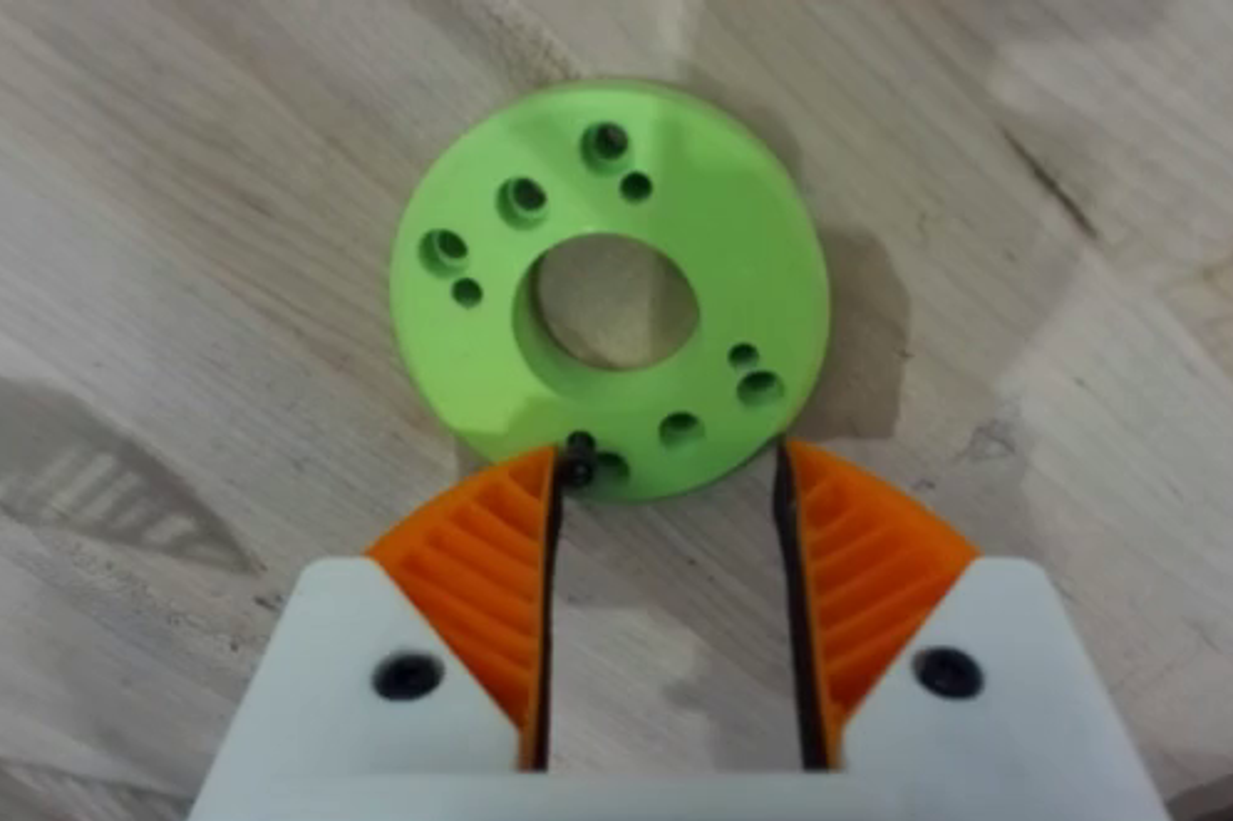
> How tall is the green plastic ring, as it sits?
2.0 centimetres.
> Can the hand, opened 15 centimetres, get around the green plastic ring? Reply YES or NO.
YES.
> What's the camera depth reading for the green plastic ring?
16.4 centimetres.
